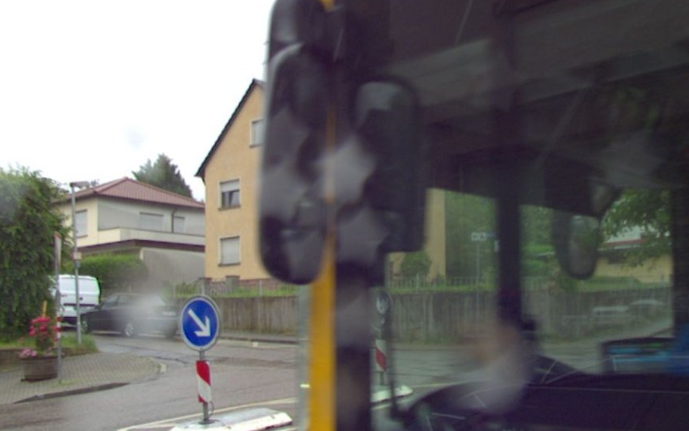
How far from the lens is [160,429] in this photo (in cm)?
997

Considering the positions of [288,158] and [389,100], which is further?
[288,158]

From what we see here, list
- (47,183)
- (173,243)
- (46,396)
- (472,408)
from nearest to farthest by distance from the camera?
(472,408) < (46,396) < (47,183) < (173,243)

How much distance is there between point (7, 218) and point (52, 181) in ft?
6.29

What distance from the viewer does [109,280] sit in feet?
137

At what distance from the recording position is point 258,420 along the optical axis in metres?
9.74

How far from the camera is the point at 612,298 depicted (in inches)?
940

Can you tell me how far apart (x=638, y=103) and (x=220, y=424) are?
591 centimetres

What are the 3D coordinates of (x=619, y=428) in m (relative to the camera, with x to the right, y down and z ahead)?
(3.16, 2.36, 9.03)

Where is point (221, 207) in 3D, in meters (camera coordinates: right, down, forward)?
(-6.12, -0.32, 40.51)

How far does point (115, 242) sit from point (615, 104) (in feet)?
141

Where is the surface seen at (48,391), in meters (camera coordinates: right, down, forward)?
(-5.44, 3.15, 14.57)

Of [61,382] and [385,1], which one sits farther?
[61,382]

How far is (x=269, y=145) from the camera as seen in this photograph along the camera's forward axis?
125ft

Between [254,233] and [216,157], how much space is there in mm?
4825

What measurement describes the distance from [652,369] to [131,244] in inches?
1339

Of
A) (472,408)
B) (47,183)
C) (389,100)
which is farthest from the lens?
(47,183)

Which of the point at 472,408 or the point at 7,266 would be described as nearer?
the point at 472,408

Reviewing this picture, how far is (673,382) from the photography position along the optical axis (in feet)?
40.1

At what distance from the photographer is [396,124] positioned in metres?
1.49

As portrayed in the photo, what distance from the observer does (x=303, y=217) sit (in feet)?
119

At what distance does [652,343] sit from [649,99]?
15.6 metres

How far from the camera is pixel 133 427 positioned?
10.3 metres
